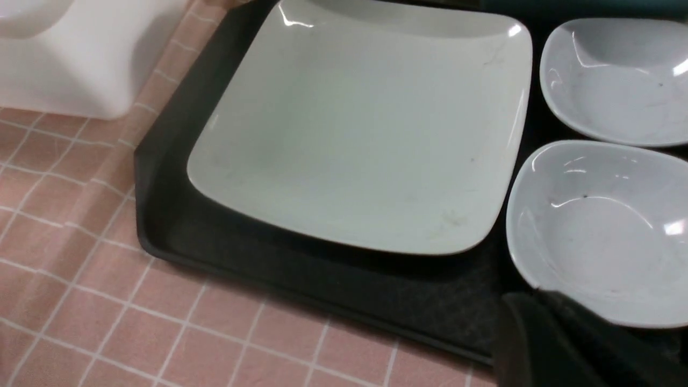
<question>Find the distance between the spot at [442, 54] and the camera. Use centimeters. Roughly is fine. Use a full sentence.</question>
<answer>Looking through the camera, the spot at [442, 54] is about 43 centimeters away.</answer>
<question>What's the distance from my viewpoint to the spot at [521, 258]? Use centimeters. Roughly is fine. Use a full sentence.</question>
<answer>The camera is separated from the spot at [521, 258] by 32 centimeters.</answer>
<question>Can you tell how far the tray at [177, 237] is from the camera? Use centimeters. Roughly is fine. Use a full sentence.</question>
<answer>The tray at [177, 237] lies at roughly 38 centimeters from the camera.</answer>
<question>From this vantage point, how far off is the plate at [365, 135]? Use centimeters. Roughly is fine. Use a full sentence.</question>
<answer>Along the camera's viewing axis, the plate at [365, 135] is 40 centimeters out.</answer>
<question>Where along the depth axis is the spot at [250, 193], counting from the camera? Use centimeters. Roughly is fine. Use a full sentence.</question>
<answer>In this image, the depth of the spot at [250, 193] is roughly 38 centimeters.</answer>
